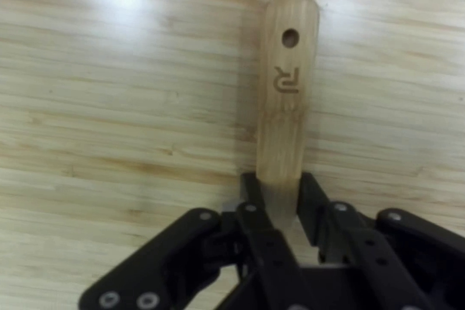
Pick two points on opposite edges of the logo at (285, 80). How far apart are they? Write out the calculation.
Physical size ≈ 1.0 cm
Edge pixels: (274, 80), (298, 80)
Size in pixels = 298 − 274 = 24 px
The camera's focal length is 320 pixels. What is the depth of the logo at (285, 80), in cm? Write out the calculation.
Depth = focal length × physical size / size in pixels = 320 × 1.0 / 24 = 13.3 cm
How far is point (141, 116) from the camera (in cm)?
16.7
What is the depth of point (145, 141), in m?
0.171
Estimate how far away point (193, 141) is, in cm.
17.1
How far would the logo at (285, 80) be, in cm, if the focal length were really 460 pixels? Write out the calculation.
Depth = focal length × physical size / size in pixels = 460 × 1.0 / 24 = 19.2 cm
